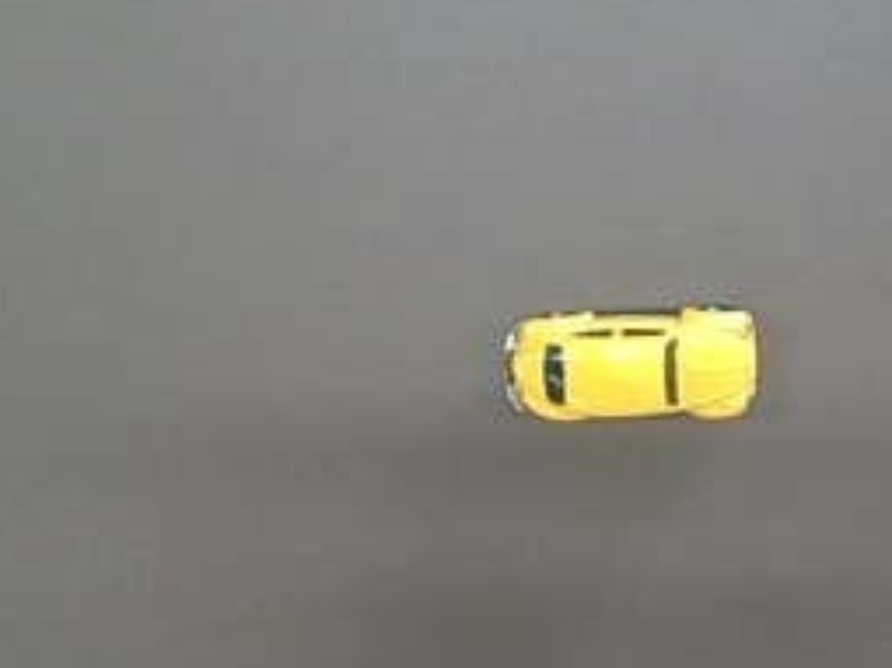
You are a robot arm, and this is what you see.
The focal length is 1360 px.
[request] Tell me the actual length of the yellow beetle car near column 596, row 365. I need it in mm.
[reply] about 109 millimeters
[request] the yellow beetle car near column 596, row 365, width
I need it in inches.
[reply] about 1.8 inches
